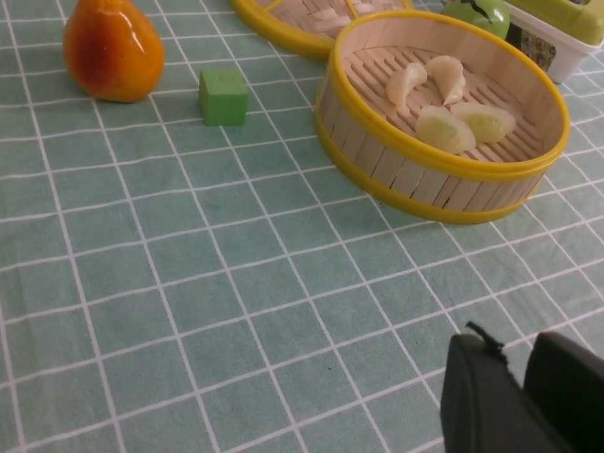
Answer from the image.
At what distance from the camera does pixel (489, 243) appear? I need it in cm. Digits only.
49.7
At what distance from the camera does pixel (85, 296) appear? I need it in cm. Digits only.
36.6
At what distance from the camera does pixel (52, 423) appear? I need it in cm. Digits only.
31.1
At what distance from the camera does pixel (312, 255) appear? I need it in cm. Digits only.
43.6
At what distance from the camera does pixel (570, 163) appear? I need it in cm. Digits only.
61.3
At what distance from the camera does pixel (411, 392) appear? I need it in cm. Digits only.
38.0
